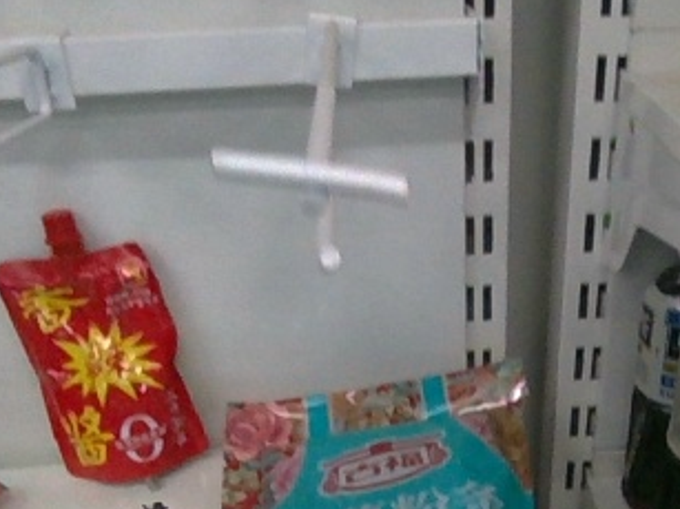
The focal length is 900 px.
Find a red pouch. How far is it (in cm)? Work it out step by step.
Position in the image: (87, 310)
Edge pixels: (50, 214), (151, 476)
Size in the image = √((151 - 50)² + (476 - 214)²) = 281 px
Actual size ≈ 17.2 cm
Depth = focal length · actual size / size in the image = 900 · 17.2 / 281 = 55.1 cm
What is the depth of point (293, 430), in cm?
57.6
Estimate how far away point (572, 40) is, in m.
0.519
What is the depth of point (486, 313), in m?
0.599
